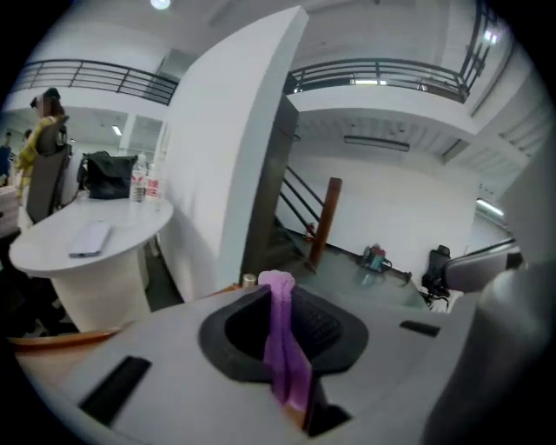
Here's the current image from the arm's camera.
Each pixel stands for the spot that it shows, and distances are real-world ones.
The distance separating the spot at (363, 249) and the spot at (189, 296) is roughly 2.85m.
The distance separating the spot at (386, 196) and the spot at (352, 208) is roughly 0.72m.
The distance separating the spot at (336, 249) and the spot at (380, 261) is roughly 0.94m.
